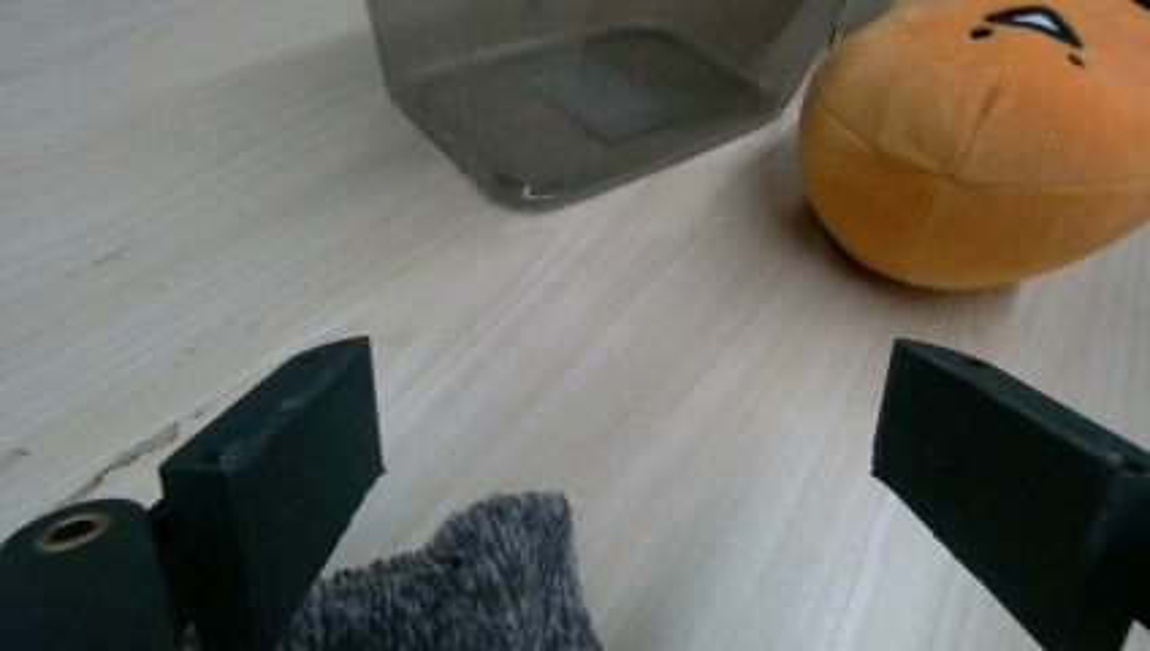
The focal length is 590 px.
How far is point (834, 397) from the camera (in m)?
0.204
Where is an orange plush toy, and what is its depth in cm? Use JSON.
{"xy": [975, 123], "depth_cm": 17.5}
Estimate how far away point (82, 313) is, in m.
0.195
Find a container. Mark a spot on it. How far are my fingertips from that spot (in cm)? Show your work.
Where the fingertips would meet: pixel (625, 364), depth ≈ 11.4 cm
Container: pixel (568, 93), depth ≈ 21.0 cm
Forward = object depth − fingertip depth = 21.0 − 11.4 = 9.6 cm
Right of the fingertips ≈ -1.2 cm
Down from the fingertips ≈ -9.0 cm
Total distance = √(forward² + right² + down²) = √(9.6² + (-1.2)² + (-9.0)²) = 13.2 cm
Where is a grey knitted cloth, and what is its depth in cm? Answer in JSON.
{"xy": [476, 592], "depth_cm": 12.5}
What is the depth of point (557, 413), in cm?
18.9
